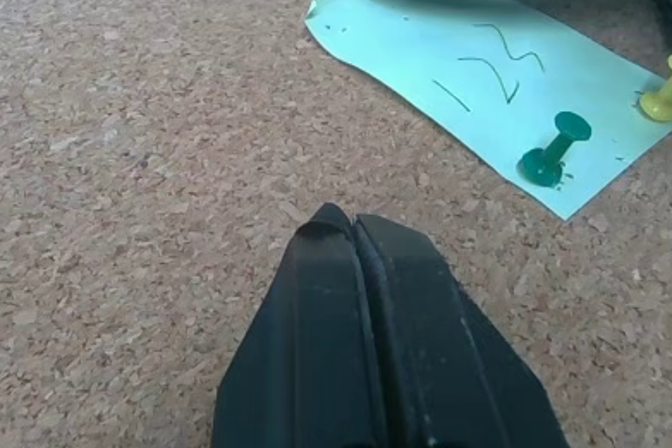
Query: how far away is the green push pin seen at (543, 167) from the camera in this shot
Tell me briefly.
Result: The camera is 0.123 m from the green push pin seen at (543, 167).
